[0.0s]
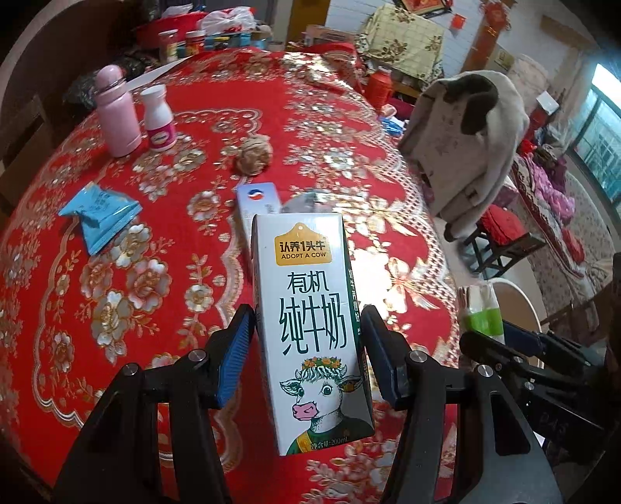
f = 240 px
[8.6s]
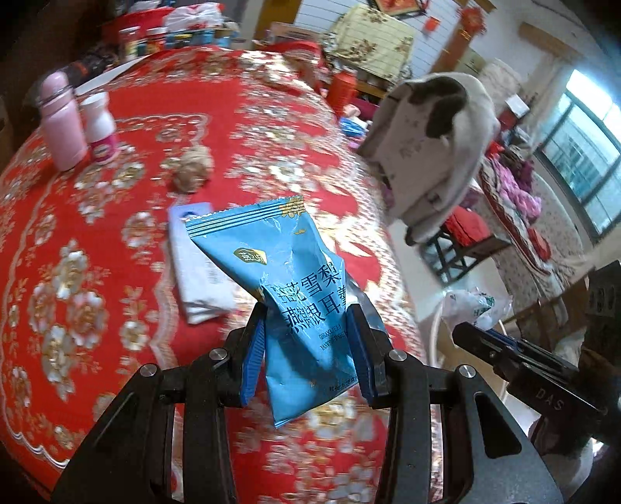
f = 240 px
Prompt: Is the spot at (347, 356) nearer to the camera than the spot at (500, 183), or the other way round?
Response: the spot at (347, 356)

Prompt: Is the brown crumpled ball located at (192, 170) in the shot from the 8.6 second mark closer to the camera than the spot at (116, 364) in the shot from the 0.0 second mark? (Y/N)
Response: N

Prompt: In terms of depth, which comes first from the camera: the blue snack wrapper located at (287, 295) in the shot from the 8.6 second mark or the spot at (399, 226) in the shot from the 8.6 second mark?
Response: the blue snack wrapper located at (287, 295) in the shot from the 8.6 second mark

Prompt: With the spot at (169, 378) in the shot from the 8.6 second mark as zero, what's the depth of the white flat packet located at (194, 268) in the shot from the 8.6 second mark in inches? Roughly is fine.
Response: 5 inches

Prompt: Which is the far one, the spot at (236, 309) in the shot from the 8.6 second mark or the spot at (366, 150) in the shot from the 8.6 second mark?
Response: the spot at (366, 150) in the shot from the 8.6 second mark

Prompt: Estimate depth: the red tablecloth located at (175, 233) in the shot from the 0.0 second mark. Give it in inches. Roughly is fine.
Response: 10 inches

